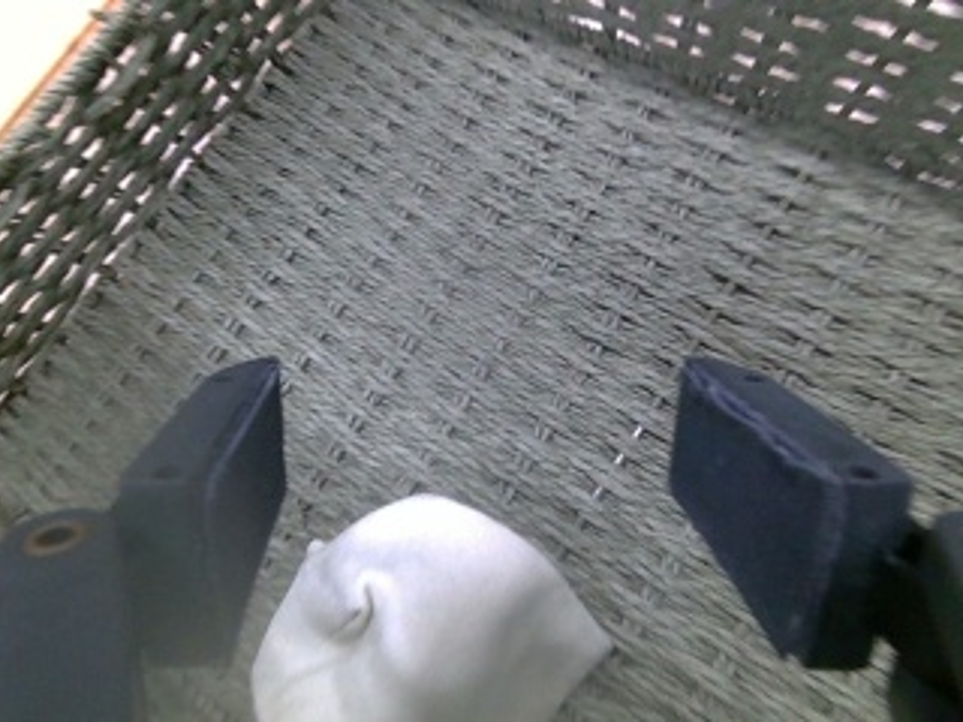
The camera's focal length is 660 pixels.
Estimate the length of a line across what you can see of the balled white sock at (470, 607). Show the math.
Physical size ~ 8.2 cm
Endpoints: (278, 607), (585, 607)
Size in pixels = 585 - 278 = 307 px
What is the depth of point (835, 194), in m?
0.20
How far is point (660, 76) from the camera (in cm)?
22.1
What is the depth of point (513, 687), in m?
0.16
